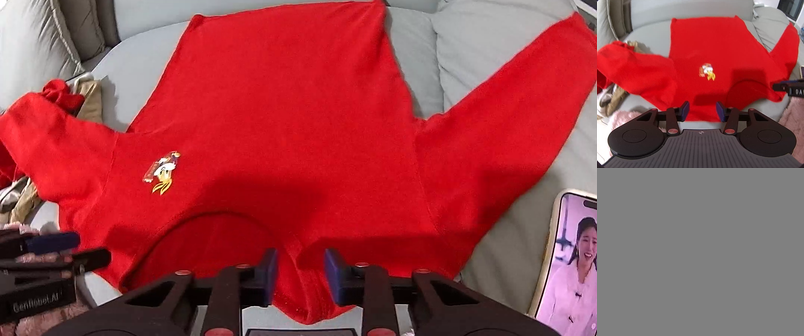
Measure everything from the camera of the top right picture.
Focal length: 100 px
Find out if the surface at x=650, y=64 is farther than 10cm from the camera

Yes

